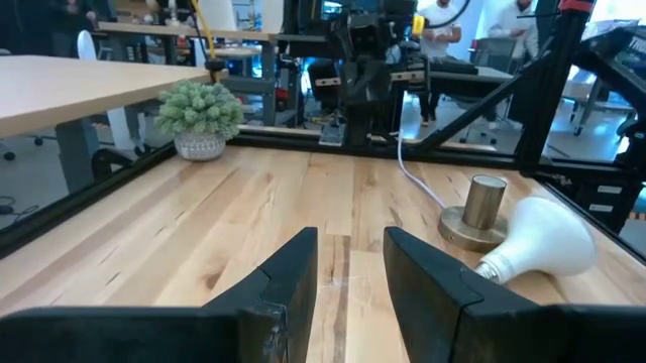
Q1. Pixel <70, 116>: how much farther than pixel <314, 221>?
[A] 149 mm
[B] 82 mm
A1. [B]

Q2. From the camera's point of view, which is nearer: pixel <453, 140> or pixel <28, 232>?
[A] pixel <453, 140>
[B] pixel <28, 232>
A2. [B]

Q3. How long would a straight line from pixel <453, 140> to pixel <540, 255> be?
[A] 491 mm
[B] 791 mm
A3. [A]

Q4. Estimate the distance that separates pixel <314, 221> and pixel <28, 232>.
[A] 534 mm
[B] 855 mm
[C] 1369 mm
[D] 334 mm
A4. [D]

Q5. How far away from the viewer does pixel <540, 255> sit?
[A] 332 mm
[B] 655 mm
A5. [A]

